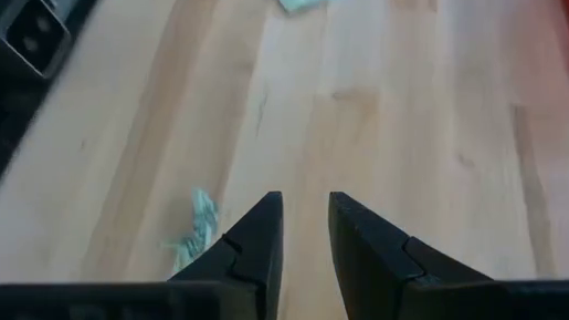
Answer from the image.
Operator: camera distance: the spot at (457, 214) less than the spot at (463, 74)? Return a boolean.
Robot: True
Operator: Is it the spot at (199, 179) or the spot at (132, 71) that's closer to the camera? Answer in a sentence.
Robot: When the spot at (199, 179) and the spot at (132, 71) are compared by distance to the camera, the closer is the spot at (199, 179).
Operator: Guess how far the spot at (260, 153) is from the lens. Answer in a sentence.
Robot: The depth at the spot at (260, 153) is 22.8 cm.
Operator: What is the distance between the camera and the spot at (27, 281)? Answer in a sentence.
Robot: From the lens, the spot at (27, 281) is about 19.4 cm away.
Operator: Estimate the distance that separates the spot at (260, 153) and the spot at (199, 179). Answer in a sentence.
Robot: The direct distance between the spot at (260, 153) and the spot at (199, 179) works out to 4.1 cm.
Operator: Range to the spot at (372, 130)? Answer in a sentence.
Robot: Along the camera's viewing axis, the spot at (372, 130) is 23.5 cm out.
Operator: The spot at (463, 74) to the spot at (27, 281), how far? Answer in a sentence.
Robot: The spot at (463, 74) and the spot at (27, 281) are 30.1 cm apart.
